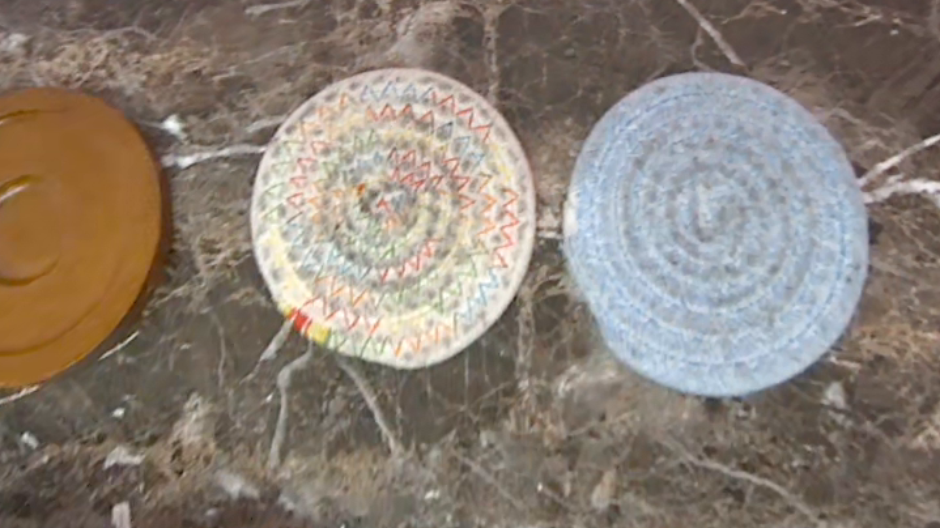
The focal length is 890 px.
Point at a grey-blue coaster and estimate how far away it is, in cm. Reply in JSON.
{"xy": [713, 229], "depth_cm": 31.1}
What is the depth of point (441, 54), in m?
0.349
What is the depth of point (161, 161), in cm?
34.9
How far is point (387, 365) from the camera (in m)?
0.316
